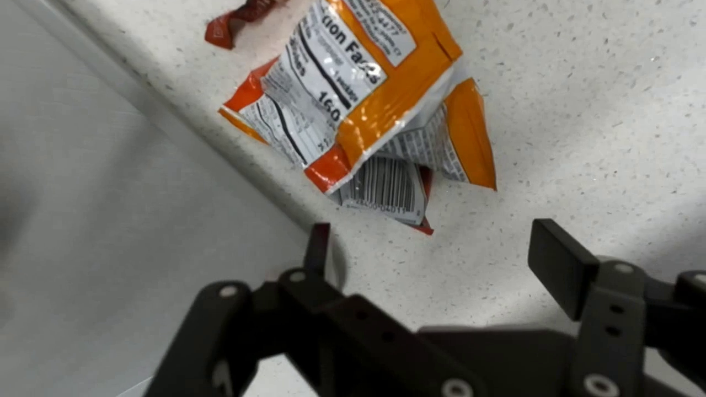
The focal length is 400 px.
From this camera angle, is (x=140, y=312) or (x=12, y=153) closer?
(x=12, y=153)

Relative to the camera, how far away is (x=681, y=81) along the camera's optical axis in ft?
0.65

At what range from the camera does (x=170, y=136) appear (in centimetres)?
20.6

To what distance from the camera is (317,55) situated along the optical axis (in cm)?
13.4

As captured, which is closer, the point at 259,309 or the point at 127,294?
the point at 259,309

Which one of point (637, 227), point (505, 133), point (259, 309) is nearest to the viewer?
point (259, 309)

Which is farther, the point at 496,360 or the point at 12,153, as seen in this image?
the point at 12,153

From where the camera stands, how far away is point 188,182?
0.736ft

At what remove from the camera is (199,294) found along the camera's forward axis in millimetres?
110

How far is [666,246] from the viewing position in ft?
0.84

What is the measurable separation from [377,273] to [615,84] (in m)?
0.17

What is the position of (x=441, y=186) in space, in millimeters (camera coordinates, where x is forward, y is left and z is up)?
(230, -49, 7)

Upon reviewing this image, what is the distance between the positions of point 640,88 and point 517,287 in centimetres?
14.2

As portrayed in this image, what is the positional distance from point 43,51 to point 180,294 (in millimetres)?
162

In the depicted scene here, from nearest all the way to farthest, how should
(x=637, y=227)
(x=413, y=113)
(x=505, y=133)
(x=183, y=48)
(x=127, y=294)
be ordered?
(x=413, y=113) < (x=183, y=48) < (x=505, y=133) < (x=637, y=227) < (x=127, y=294)

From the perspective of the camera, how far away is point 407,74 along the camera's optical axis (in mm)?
130

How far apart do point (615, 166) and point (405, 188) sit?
13.3 centimetres

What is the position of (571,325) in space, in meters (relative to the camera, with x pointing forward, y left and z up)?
(0.298, -0.159, -0.093)

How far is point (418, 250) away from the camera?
0.846ft

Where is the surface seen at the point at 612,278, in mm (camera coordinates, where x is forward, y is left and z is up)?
(114, -72, -23)

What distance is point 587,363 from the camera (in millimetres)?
75

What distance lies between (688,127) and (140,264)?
12.77 inches
